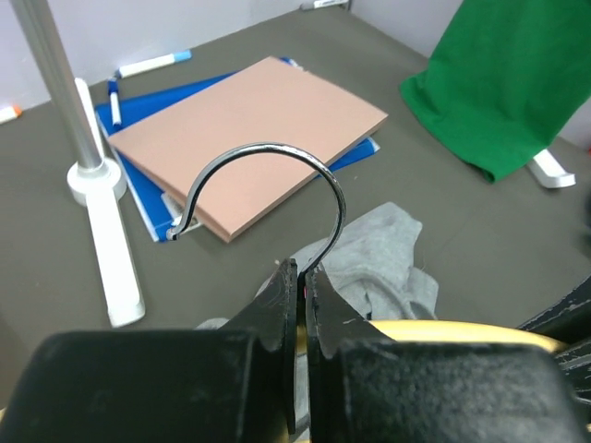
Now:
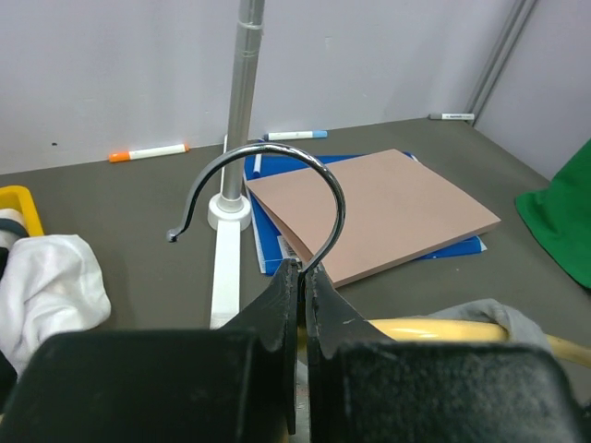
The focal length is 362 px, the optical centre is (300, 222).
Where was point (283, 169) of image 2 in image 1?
[149, 111]
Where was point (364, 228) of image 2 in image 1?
[253, 161]
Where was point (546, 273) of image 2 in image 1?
[435, 158]
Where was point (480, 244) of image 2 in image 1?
[372, 144]
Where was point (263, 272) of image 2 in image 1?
[156, 240]
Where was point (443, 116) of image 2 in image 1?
[316, 5]
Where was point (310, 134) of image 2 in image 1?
[171, 58]
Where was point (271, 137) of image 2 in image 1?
[124, 73]
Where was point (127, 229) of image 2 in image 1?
out of view
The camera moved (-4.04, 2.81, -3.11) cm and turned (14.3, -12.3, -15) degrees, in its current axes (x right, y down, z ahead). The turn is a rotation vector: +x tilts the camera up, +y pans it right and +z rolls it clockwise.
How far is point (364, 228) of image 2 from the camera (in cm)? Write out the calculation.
In image 1: (253, 161)
Lens distortion: small
Corrected for the turn = (253, 161) rotated by (-14.3, 12.3, 15) degrees = (336, 252)
Shift in x = 336 − 364 = -28 px
Pixels from centre = 336 − 300 = 36 px
Depth = (focal length × move right − pixels from centre × move ahead) / shift = (362 × (-4.04) − 36 × (-3.11)) / (-28) = (-1462.48 − (-111.96)) / (-28) = -1350.52 / (-28) = 48.2 cm
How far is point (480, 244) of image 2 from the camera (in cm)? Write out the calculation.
In image 1: (372, 144)
Lens distortion: small
Corrected for the turn = (372, 144) rotated by (-14.3, 12.3, 15) degrees = (463, 266)
Shift in y = 266 − 244 = 22 px
Pixels from centre = 266 − 222 = 44 px
Depth = (focal length × move down − pixels from centre × move ahead) / shift = (362 × 2.81 − 44 × (-3.11)) / 22 = (1017.22 − (-136.84)) / 22 = 1154.06 / 22 = 52.5 cm
